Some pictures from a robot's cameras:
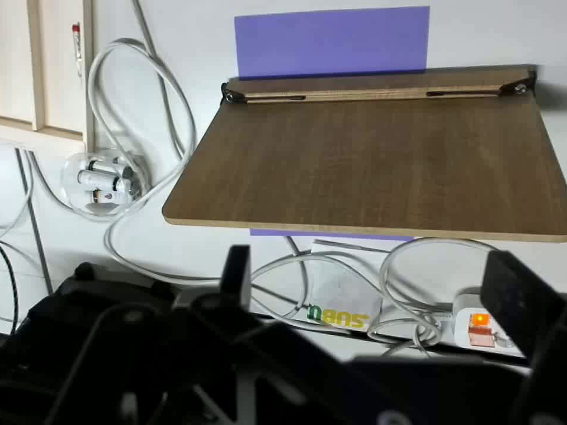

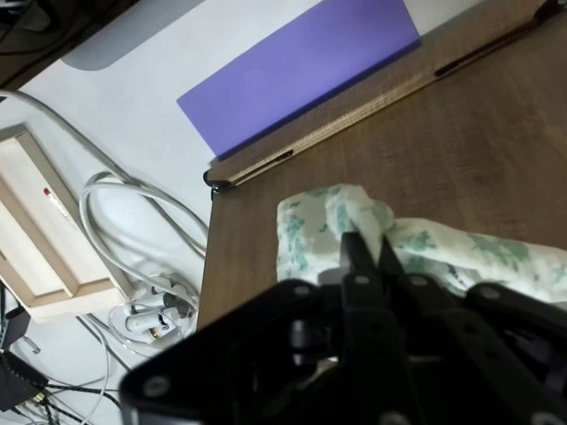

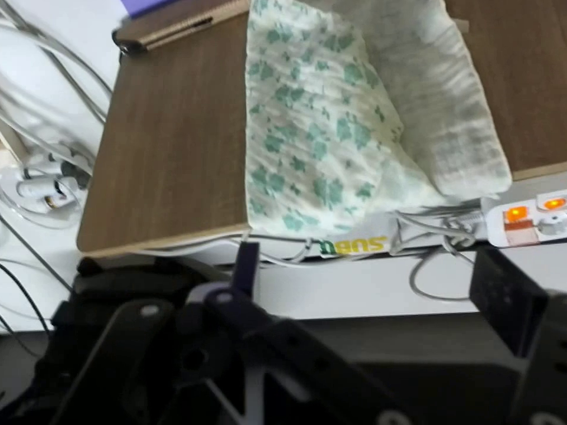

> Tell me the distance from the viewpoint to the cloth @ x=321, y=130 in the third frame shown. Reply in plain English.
It's roughly 28.9 centimeters from the lens.
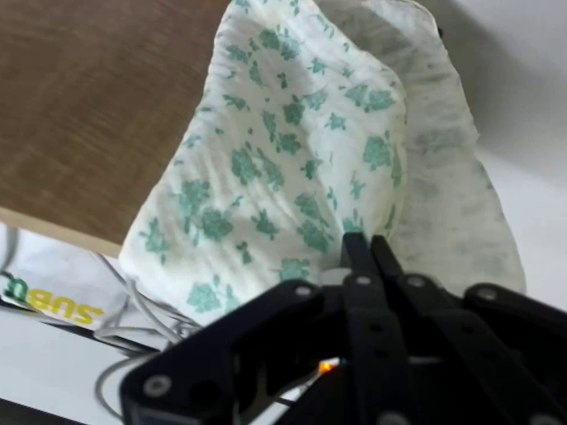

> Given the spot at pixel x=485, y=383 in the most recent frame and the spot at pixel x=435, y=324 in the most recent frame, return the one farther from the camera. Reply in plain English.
The spot at pixel x=435, y=324 in the most recent frame, it's more distant.
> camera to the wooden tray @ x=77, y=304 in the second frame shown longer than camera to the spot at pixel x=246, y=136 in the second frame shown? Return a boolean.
True
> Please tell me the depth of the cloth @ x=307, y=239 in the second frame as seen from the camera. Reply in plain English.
That's 19.4 centimeters.
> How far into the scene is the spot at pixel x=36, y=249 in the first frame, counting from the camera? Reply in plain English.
Approximately 87.1 centimeters.
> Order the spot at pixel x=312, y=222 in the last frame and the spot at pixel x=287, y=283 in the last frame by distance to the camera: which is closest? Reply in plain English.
That's the spot at pixel x=287, y=283 in the last frame.
